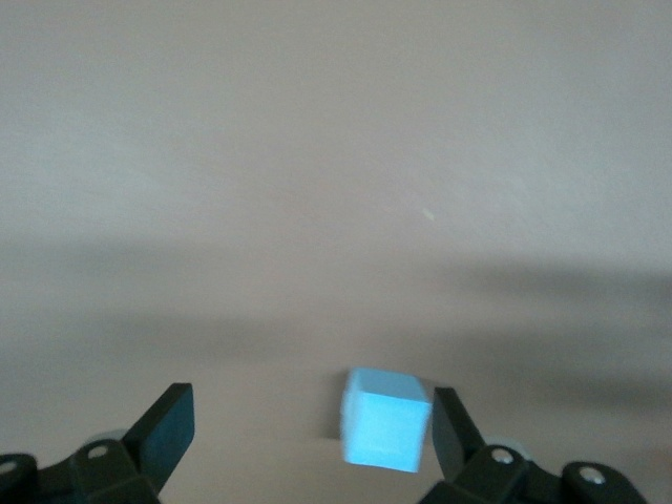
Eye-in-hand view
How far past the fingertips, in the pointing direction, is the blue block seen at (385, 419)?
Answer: approximately 156 mm
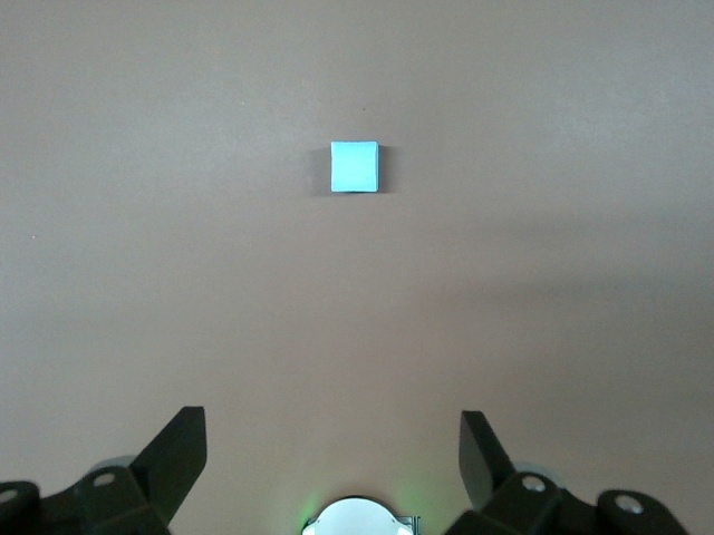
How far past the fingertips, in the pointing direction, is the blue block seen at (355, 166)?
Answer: approximately 398 mm
